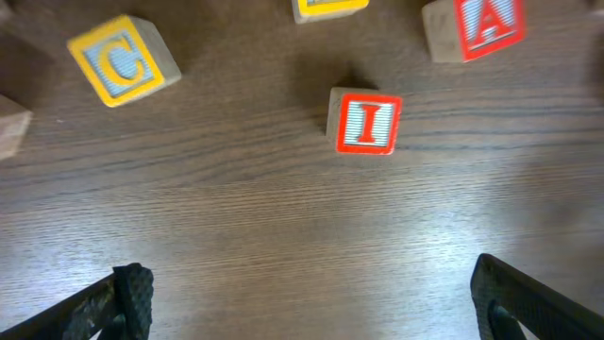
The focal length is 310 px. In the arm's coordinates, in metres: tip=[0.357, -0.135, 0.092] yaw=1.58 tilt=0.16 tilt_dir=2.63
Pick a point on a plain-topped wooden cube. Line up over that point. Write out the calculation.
Plain-topped wooden cube: pixel (15, 116)
Spot straight below the gripper: (288, 174)
Error right in the picture ~ -0.139 m
Error up in the picture ~ 0.038 m
Picture right, in the arm's axes = (cos(yaw), sin(yaw)) = (cos(1.58), sin(1.58)) = (-0.009, 1.000)
Picture up, in the arm's axes = (-sin(yaw), cos(yaw)) = (-1.000, -0.009)
Move = error right * picture right + error up * picture up = -0.139 * (-0.009, 1.000) + 0.038 * (-1.000, -0.009) = (-0.037, -0.139) m
Target = tip + move = (0.357, -0.135) + (-0.037, -0.139) = (0.320, -0.274) m
Distance to move = sqrt((-0.037)**2 + (-0.139)**2) = 0.144 m
Lined up before the move (within 0.02 m)? 0.144 >= 0.02, so no
